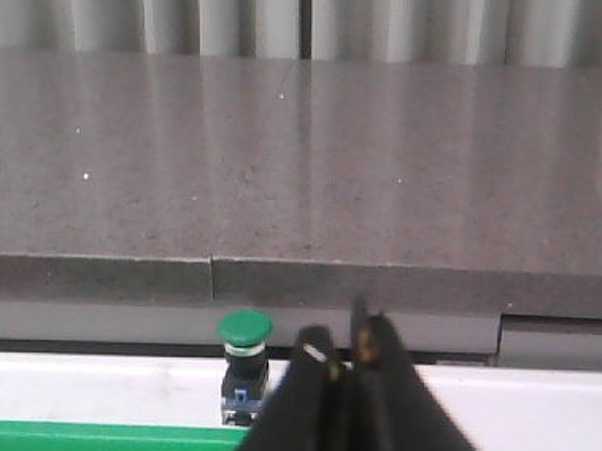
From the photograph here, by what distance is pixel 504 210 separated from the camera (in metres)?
0.68

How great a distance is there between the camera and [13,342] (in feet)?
2.16

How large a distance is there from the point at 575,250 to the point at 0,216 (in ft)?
1.52

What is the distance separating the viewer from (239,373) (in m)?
0.56

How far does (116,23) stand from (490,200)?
728 millimetres

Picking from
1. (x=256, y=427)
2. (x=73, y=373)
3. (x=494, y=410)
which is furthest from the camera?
(x=73, y=373)

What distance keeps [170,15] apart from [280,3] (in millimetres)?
170

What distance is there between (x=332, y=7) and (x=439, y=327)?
64.8 cm

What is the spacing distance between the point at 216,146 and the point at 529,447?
16.73 inches

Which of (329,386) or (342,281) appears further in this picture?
(342,281)

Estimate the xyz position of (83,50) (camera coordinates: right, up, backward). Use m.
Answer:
(-0.327, 0.264, -1.179)

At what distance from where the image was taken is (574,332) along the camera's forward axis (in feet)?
2.02

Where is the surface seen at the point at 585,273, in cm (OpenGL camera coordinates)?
(21.1, -3.6, -57.8)

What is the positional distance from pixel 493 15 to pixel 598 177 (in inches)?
18.08

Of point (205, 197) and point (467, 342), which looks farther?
point (205, 197)

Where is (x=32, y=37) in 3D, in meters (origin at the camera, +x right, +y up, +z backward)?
(-0.415, 0.292, -1.218)

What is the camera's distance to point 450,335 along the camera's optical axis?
0.63 m

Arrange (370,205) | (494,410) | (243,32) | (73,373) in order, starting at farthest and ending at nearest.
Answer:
(243,32) → (370,205) → (73,373) → (494,410)

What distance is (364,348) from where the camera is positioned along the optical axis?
10.5cm

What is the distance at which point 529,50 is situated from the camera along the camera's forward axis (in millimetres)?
1166

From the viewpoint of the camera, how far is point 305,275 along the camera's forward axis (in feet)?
1.95

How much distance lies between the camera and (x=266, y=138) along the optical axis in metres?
0.83

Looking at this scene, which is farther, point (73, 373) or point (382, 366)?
point (73, 373)
